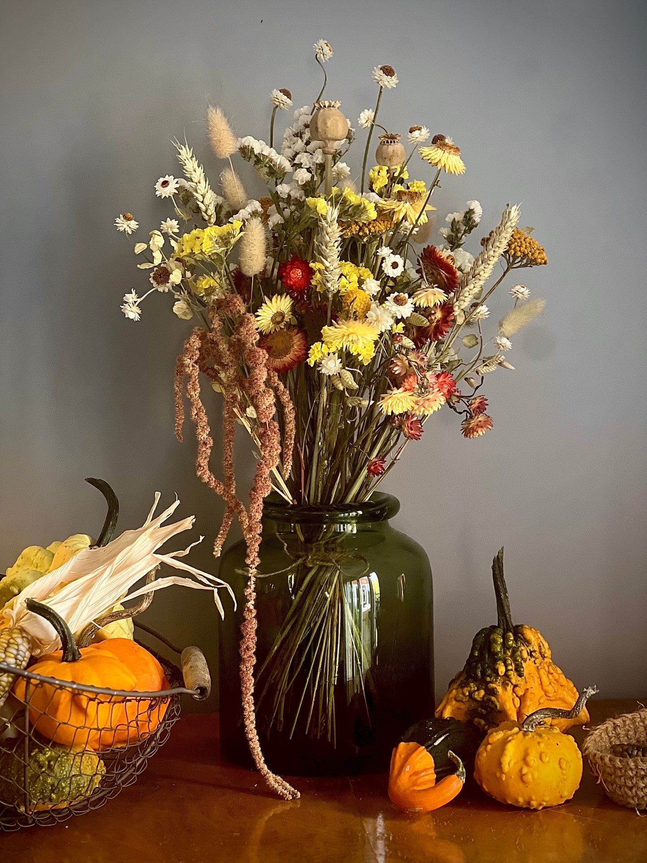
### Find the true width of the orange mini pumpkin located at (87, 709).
11.4 cm.

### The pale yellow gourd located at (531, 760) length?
12.6 cm.

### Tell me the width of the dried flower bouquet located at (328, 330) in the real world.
34.5 cm.

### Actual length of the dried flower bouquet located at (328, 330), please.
67.4 cm.

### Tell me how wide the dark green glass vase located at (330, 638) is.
19.1 cm.

